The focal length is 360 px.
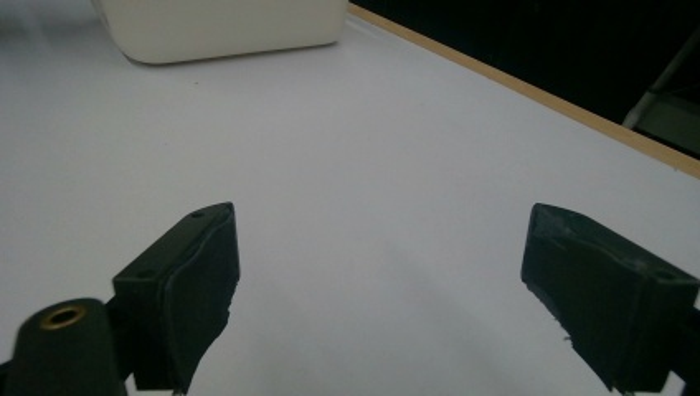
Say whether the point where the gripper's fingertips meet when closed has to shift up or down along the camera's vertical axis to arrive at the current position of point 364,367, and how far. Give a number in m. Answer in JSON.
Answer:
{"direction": "down", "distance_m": 0.066}

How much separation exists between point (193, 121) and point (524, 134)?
0.286 metres

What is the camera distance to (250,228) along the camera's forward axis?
203 millimetres

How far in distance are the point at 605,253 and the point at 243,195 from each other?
19.1 centimetres

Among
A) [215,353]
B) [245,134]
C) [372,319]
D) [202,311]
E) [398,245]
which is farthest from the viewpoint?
[245,134]

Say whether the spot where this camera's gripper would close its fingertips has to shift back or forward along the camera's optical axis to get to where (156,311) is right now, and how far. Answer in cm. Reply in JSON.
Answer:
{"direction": "back", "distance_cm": 5.0}

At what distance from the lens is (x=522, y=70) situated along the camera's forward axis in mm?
1389

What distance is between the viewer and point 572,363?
16.8 cm

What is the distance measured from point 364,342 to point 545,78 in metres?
1.531

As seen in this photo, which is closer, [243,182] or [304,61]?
[243,182]

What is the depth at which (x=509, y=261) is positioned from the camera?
21.1 centimetres

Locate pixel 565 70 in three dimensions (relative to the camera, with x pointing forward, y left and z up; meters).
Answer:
(1.347, -0.816, 0.483)

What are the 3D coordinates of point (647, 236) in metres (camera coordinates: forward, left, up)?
(0.246, -0.206, -0.027)

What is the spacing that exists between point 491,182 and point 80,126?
0.980ft

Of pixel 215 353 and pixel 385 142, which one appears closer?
pixel 215 353

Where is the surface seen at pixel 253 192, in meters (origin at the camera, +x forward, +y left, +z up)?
(0.225, 0.060, 0.003)

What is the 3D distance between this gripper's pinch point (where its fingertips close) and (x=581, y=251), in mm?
55

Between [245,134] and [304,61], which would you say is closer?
[245,134]

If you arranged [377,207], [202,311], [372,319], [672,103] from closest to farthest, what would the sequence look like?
[202,311] → [372,319] → [377,207] → [672,103]

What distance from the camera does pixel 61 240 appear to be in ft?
0.590

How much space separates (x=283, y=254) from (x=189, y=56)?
249 mm

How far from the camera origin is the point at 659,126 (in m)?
1.325

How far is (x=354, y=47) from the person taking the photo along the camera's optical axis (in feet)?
1.436

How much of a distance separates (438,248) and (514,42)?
1.399m

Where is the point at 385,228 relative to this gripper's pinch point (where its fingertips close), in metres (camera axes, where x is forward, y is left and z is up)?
(0.104, -0.013, -0.012)

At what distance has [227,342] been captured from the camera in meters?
0.154

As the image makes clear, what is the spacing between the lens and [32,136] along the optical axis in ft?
0.775
